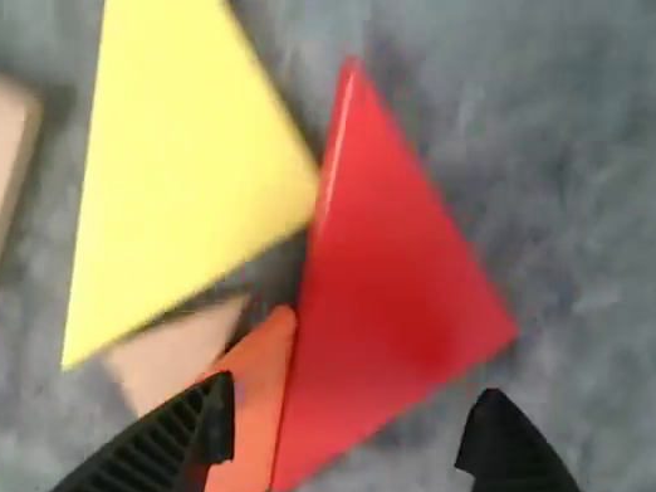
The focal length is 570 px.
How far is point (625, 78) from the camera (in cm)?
11.5
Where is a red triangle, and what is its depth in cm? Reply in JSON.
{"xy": [391, 303], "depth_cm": 11.9}
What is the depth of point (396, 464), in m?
0.143
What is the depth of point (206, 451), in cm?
10.9
